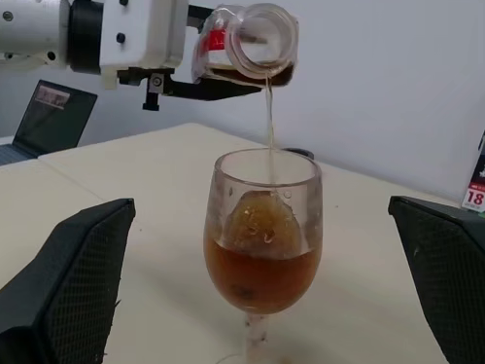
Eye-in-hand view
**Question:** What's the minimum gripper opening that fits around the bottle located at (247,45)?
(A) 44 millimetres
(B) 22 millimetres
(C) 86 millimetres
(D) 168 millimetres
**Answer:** (A)

